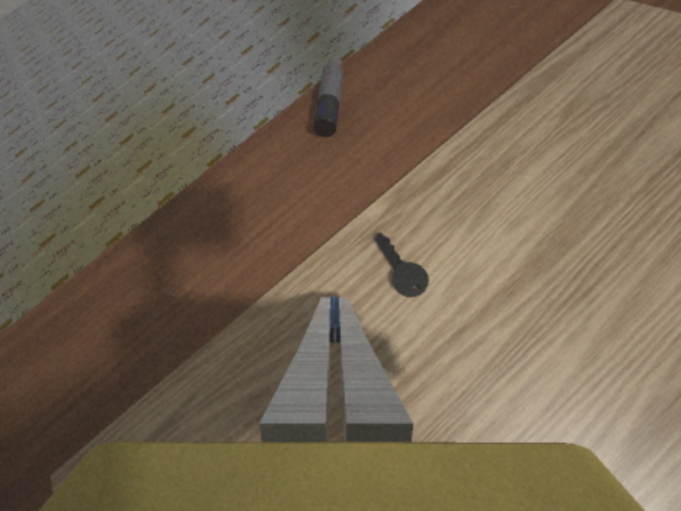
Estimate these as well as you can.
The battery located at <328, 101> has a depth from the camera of twenty centimetres.
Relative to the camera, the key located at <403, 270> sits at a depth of fifteen centimetres.
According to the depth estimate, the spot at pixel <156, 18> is one hundred seventy-one centimetres from the camera.
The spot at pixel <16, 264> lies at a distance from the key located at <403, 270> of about one hundred seventy-seven centimetres.
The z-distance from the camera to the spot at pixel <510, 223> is sixteen centimetres.
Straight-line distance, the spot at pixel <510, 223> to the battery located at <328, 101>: sixteen centimetres.
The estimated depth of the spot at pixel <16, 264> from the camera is one hundred nine centimetres.
